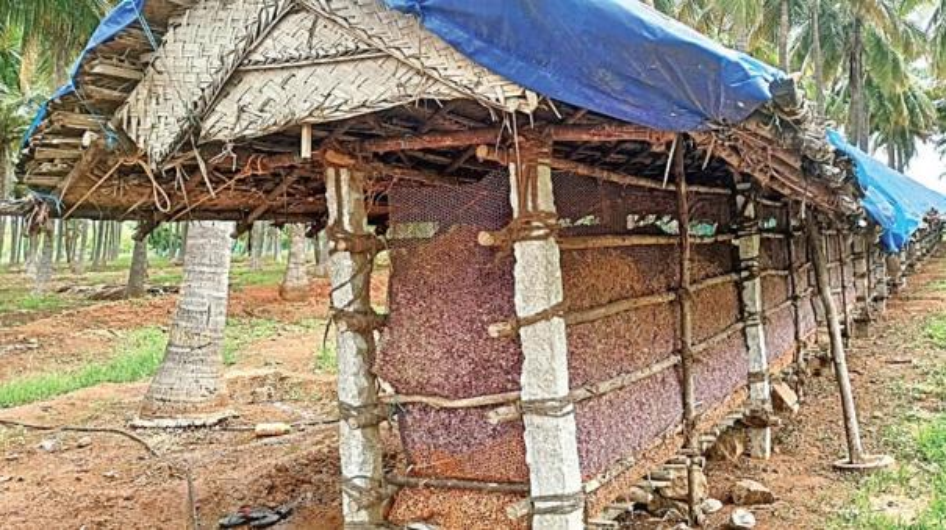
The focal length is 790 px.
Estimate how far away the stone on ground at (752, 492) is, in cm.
571.5
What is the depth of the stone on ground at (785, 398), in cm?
775.8
